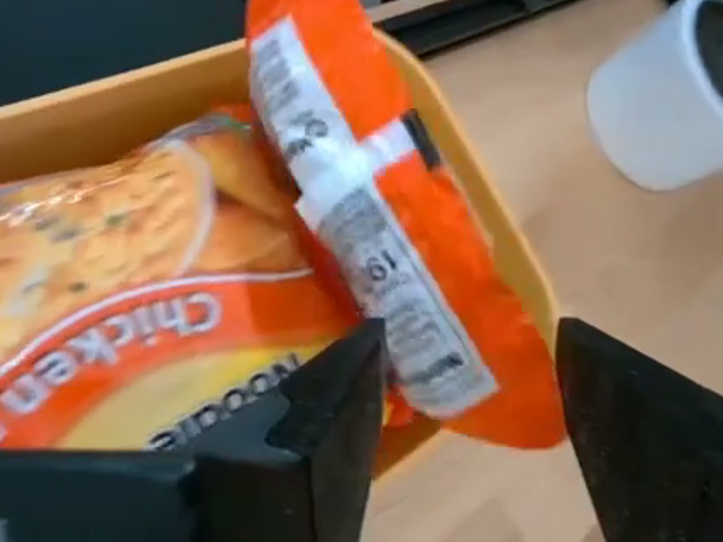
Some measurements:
Input: So, is the upright orange packet @ (363, 222) within 4.2 centimeters of the straight line the gripper's pointing along? True or false?
Output: True.
Input: Which way, left or right, should the orange chicken packet @ (58, 339) be dragged across the image to reach the upright orange packet @ (363, 222)?
Output: Right.
Input: With respect to the picture, does the upright orange packet @ (363, 222) head down or up to reach the orange chicken packet @ (58, 339)?
Output: Down.
